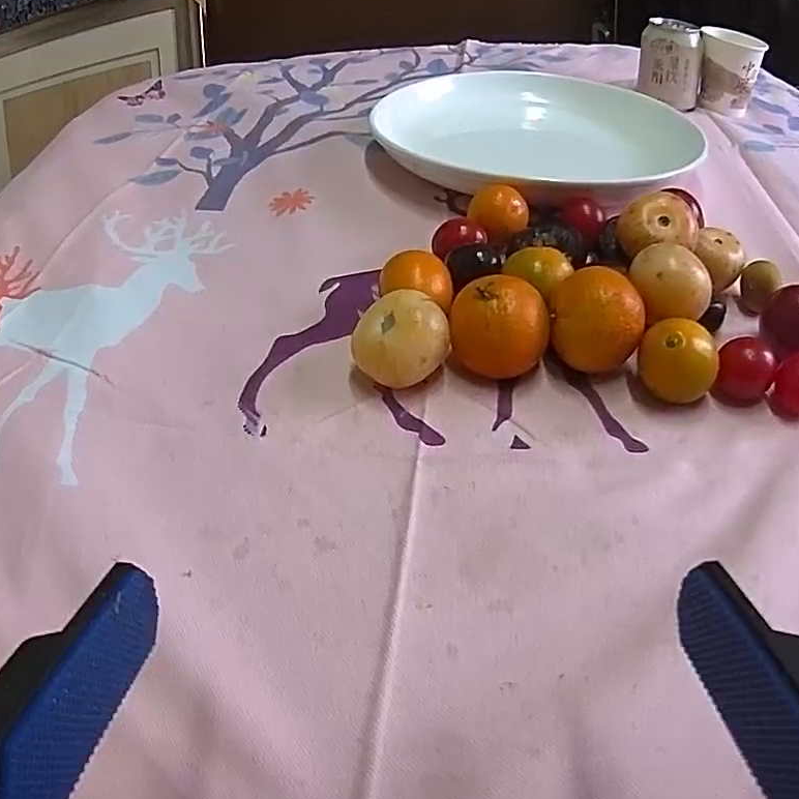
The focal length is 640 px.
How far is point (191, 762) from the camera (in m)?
0.161
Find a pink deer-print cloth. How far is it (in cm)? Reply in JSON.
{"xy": [416, 760], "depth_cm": 16.4}
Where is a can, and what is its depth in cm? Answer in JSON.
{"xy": [670, 50], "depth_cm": 52.5}
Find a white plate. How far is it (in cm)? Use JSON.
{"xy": [537, 134], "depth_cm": 49.0}
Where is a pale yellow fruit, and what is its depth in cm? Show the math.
Position in the image: (400, 344)
Edge pixels: (366, 375), (436, 304)
Size in pixels = √((436 − 366)² + (375 − 304)²) = 100 px
Actual size ≈ 4.3 cm
Distance from the camera = focal length × actual size / size in pixels = 640 × 4.3 / 100 = 27.5 cm
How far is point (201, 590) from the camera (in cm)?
20.8
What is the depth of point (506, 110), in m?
0.525
